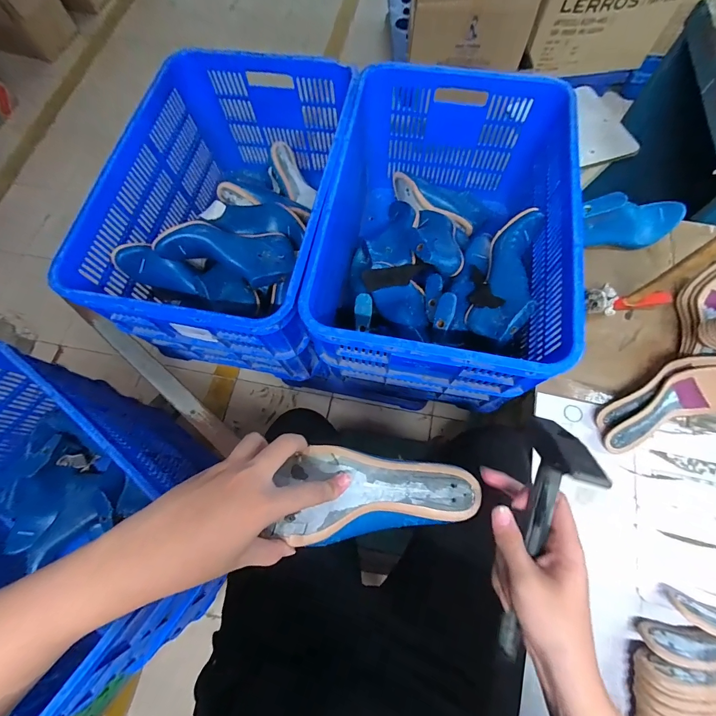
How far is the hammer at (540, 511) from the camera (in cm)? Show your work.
Opposite edges: (543, 418), (513, 660)
Actual size across the line of sight ≈ 21.9 cm
Size in the image = sqrt((543 - 513)^2 + (660 - 418)^2) = 244 px
Focal length ≈ 350 px
Distance = focal length * actual size / size in the image = 350 * 21.9 / 244 = 31.4 cm
